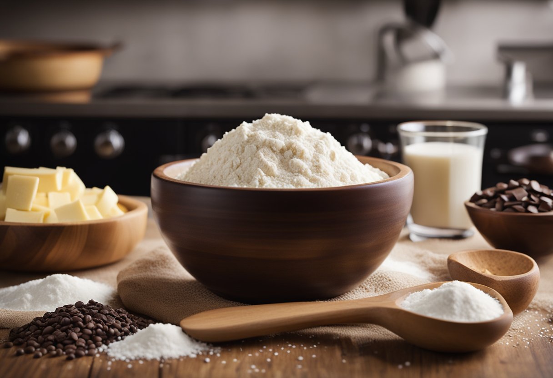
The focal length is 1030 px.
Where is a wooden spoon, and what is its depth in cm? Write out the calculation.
Position in the image: (351, 313)
Opposite edges: (186, 318), (509, 324)
Span in the image = sqrt((509 - 186)**2 + (324 - 318)**2) = 323 px
True span ~ 21.7 cm
Depth = focal length * true span / span in the image = 1030 * 21.7 / 323 = 69.2 cm
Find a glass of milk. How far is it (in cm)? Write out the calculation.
Position in the image: (442, 175)
Opposite edges: (439, 237), (445, 121)
Span in the image = sqrt((445 - 439)**2 + (237 - 121)**2) = 116 px
True span ~ 10.9 cm
Depth = focal length * true span / span in the image = 1030 * 10.9 / 116 = 96.8 cm
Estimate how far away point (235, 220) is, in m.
0.715
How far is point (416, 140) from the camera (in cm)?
96.8
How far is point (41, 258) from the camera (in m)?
0.842
